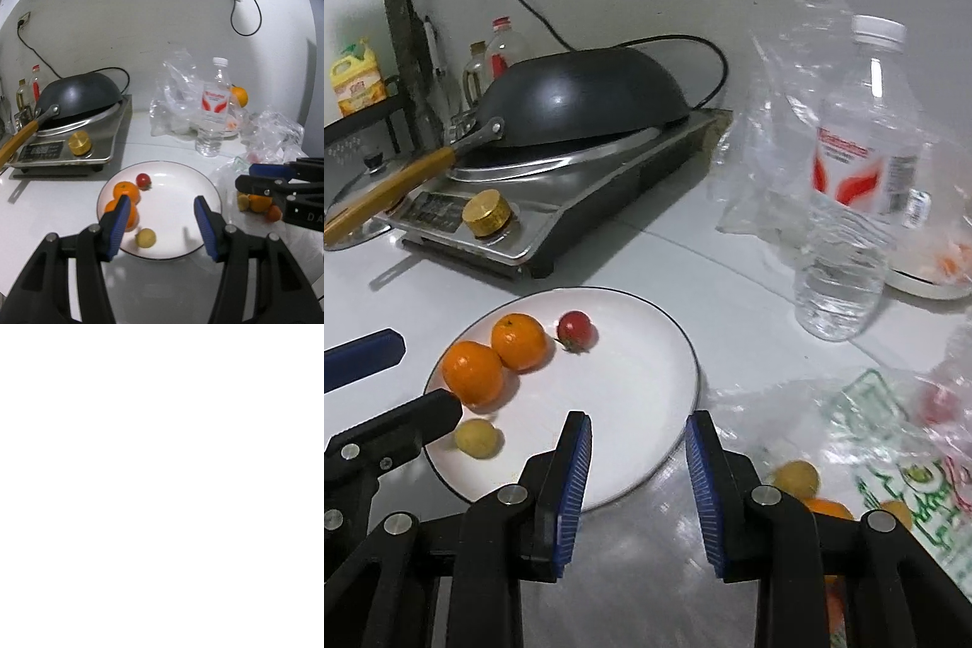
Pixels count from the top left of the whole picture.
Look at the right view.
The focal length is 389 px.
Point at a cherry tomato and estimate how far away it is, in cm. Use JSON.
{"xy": [575, 329], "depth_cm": 26.5}
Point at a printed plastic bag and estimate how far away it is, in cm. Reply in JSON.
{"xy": [926, 474], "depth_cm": 17.6}
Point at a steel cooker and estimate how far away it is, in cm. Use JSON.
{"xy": [542, 210], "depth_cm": 30.3}
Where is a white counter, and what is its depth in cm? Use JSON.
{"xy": [706, 292], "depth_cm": 32.7}
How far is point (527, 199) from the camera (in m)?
0.320
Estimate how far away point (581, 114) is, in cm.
38.2
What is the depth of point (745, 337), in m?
0.284
